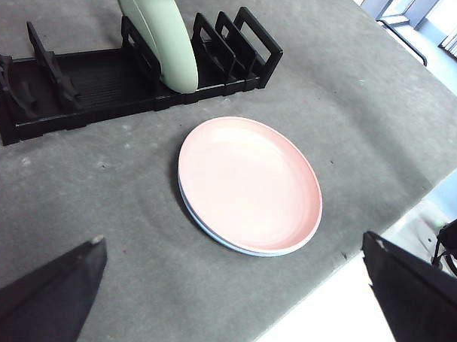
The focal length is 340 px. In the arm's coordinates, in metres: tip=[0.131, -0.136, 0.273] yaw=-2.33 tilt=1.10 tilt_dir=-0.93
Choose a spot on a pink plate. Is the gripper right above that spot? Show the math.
Pink plate: pixel (248, 180)
Spot straight below the gripper: below the picture
Offset right in the picture ≈ 0.098 m
Offset up in the picture ≈ 0.228 m
Picture right, in the arm's axes = (cos(yaw), sin(yaw)) = (cos(-2.33), sin(-2.33)) = (-0.688, -0.725)
Picture up, in the arm's axes = (-sin(yaw), cos(yaw)) = (0.725, -0.688)
Move = offset right × picture right + offset up × picture up = 0.098 × (-0.688, -0.725) + 0.228 × (0.725, -0.688) = (0.098, -0.228) m
New position = tip + move = (0.131, -0.136) + (0.098, -0.228) = (0.229, -0.364) m
Length of the move = √(0.098² + (-0.228)²) = 0.248 m
Lined up (within 0.02 m)? 0.248 ≥ 0.02, so no
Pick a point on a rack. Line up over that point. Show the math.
Rack: pixel (86, 86)
Spot straight below the gripper: below the picture
Offset right in the picture ≈ -0.136 m
Offset up in the picture ≈ 0.325 m
Picture right, in the arm's axes = (cos(yaw), sin(yaw)) = (cos(-2.33), sin(-2.33)) = (-0.688, -0.725)
Picture up, in the arm's axes = (-sin(yaw), cos(yaw)) = (0.725, -0.688)
Move = offset right × picture right + offset up × picture up = -0.136 × (-0.688, -0.725) + 0.325 × (0.725, -0.688) = (0.329, -0.125) m
New position = tip + move = (0.131, -0.136) + (0.329, -0.125) = (0.460, -0.261) m
Length of the move = √(0.329² + (-0.125)²) = 0.352 m
Lined up before the move (within 0.02 m)? 0.352 ≥ 0.02, so no
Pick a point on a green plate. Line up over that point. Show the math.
Green plate: pixel (158, 34)
Spot straight below the gripper: below the picture
Offset right in the picture ≈ -0.054 m
Offset up in the picture ≈ 0.296 m
Picture right, in the arm's axes = (cos(yaw), sin(yaw)) = (cos(-2.33), sin(-2.33)) = (-0.688, -0.725)
Picture up, in the arm's axes = (-sin(yaw), cos(yaw)) = (0.725, -0.688)
Move = offset right × picture right + offset up × picture up = -0.054 × (-0.688, -0.725) + 0.296 × (0.725, -0.688) = (0.252, -0.164) m
New position = tip + move = (0.131, -0.136) + (0.252, -0.164) = (0.383, -0.300) m
Length of the move = √(0.252² + (-0.164)²) = 0.301 m
Lined up before the move (within 0.02 m)? 0.301 ≥ 0.02, so no
